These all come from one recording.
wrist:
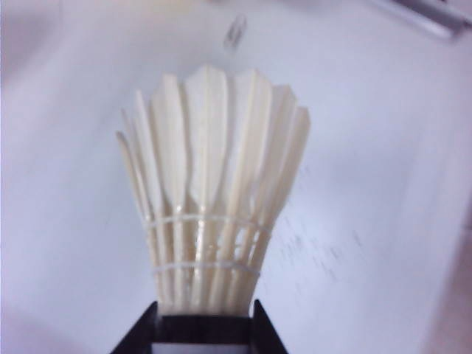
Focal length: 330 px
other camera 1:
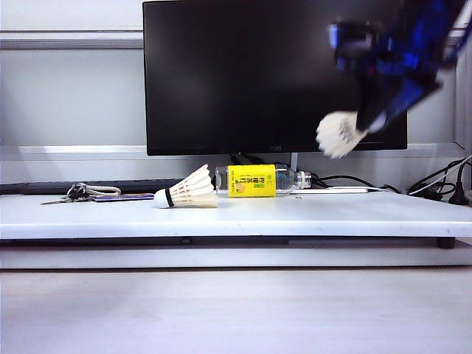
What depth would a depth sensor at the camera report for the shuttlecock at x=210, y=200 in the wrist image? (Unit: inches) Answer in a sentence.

The distance from the camera to the shuttlecock at x=210, y=200 in the wrist image comes out to 3.3 in.

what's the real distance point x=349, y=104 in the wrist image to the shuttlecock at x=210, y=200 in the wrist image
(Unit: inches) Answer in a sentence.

Measured point to point, point x=349, y=104 in the wrist image and the shuttlecock at x=210, y=200 in the wrist image are 7.2 in apart.

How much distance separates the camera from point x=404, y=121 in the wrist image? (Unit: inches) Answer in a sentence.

The z-distance from the camera to point x=404, y=121 in the wrist image is 9.4 in.

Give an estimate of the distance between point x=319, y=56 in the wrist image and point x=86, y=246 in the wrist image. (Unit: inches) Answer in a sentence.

The Euclidean distance from point x=319, y=56 in the wrist image to point x=86, y=246 in the wrist image measures 7.9 in.

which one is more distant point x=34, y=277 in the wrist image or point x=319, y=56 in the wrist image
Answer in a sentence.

Measured from the camera, the farther of point x=34, y=277 in the wrist image and point x=319, y=56 in the wrist image is point x=319, y=56 in the wrist image.

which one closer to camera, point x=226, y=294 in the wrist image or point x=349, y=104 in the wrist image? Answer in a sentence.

Comparing point x=226, y=294 in the wrist image and point x=349, y=104 in the wrist image, the smaller distance from the camera belongs to point x=226, y=294 in the wrist image.

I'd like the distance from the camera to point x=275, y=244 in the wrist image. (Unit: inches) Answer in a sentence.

Point x=275, y=244 in the wrist image lies at roughly 8.4 in from the camera.

